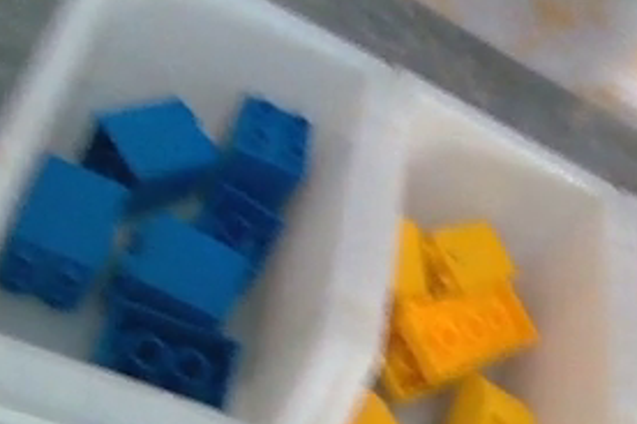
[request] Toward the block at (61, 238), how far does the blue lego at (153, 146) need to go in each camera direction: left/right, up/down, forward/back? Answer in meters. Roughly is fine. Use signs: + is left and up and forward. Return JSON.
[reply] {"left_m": 0.02, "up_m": -0.04, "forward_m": -0.04}
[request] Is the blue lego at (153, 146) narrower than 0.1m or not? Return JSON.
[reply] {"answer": true}
